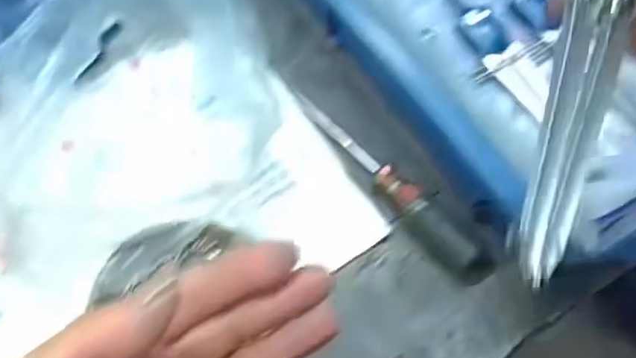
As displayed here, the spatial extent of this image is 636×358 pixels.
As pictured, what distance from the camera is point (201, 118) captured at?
1.241 ft

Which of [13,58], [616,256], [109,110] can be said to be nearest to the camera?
[616,256]

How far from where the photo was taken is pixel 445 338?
345mm

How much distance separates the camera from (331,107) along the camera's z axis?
15.72 inches

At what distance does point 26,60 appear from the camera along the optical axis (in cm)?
34.0

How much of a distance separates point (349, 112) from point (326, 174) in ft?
0.171

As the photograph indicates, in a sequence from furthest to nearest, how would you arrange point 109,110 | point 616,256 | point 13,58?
point 109,110 > point 13,58 > point 616,256

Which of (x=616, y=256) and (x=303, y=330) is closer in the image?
(x=303, y=330)

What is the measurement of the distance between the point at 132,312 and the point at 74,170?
242mm

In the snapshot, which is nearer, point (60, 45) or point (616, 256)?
point (616, 256)

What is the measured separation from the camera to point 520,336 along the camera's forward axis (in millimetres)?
344

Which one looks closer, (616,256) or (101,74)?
(616,256)

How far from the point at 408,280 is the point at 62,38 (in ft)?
0.861

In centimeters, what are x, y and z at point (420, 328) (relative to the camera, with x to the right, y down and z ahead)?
(6.0, 8.9, 34.8)

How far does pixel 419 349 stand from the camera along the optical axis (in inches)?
13.55

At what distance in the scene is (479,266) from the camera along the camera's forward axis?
1.157 ft

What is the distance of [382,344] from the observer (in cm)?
34.4

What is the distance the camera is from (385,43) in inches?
12.73

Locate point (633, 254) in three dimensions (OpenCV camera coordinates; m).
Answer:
(0.147, 0.035, 0.282)

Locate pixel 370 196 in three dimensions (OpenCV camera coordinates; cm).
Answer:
(3.2, 1.1, 36.6)

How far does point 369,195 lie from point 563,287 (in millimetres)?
123

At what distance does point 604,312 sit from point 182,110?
2.547 feet

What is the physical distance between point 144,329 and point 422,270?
222mm
